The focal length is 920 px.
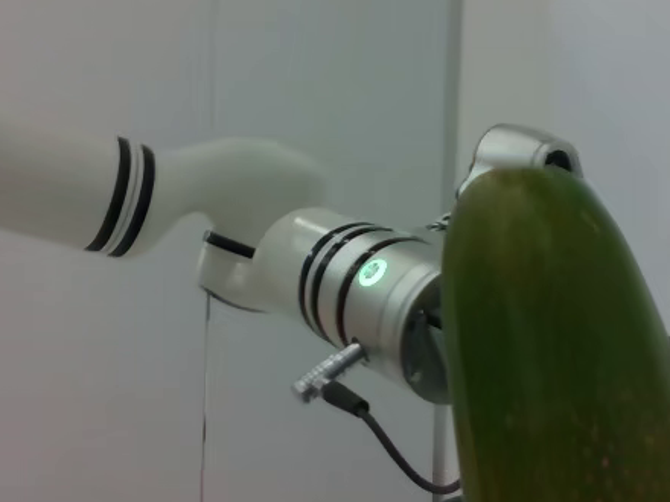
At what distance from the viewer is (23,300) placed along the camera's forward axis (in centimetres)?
140.0

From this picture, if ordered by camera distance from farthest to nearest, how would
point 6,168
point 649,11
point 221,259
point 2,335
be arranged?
point 2,335 → point 649,11 → point 221,259 → point 6,168

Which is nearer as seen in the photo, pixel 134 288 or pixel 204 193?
pixel 204 193

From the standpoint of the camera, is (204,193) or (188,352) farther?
(188,352)

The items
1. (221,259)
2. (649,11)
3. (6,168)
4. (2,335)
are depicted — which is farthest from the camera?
(2,335)

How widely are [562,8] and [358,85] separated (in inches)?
17.95

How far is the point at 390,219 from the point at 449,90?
0.22 meters

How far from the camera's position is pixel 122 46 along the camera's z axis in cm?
140.6

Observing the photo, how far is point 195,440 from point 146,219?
96.4 cm

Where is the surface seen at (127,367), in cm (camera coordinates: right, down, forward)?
(-31.2, 17.6, 141.2)

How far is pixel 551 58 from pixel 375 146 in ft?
1.40

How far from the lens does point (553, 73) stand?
1.05 m

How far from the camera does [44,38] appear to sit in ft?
4.58

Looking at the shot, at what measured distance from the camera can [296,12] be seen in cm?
142.5

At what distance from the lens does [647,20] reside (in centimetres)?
85.5

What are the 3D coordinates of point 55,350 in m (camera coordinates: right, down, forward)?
(-0.415, 0.149, 1.404)

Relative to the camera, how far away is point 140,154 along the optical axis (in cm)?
51.7

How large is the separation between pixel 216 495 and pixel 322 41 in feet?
2.35

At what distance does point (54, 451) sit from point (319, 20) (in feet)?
2.51

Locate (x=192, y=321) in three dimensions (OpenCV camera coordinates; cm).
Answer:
(-21.6, 10.8, 141.8)

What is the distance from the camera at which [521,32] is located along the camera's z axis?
3.776 ft

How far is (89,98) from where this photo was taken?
1.40 m

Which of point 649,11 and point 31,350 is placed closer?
point 649,11
